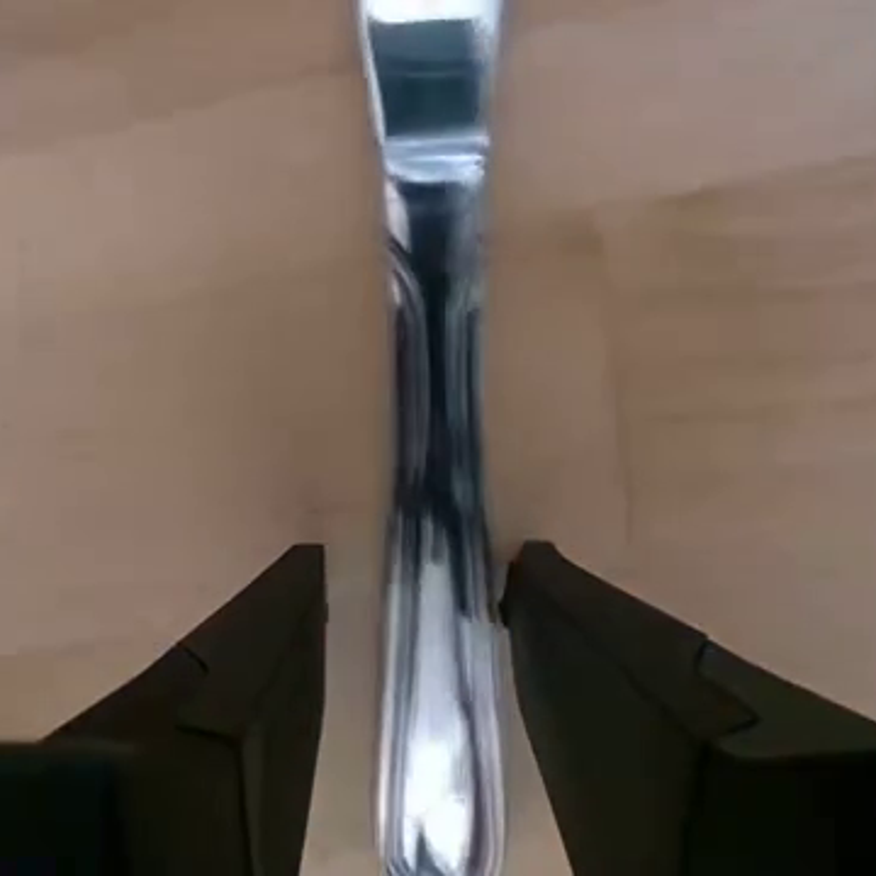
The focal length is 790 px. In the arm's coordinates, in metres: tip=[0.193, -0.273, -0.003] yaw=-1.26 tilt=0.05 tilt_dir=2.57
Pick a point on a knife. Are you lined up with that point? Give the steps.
Knife: at (424, 439)
Spot straight below the gripper: (407, 579)
Offset right in the image ~ 0.002 m
Offset up in the image ~ 0.020 m
Image right, in the arm's axes = (cos(yaw), sin(yaw)) = (cos(-1.26), sin(-1.26)) = (0.306, -0.952)
Image up, in the arm's axes = (-sin(yaw), cos(yaw)) = (0.952, 0.306)
Move = offset right * image right + offset up * image up = 0.002 * (0.306, -0.952) + 0.020 * (0.952, 0.306) = (0.020, 0.004) m
Goal = tip + move = (0.193, -0.273) + (0.020, 0.004) = (0.213, -0.269) m
Length of the move = sqrt(0.020**2 + 0.004**2) = 0.02040 m
Lined up (within 0.02 m)? 0.02040 >= 0.02, so no
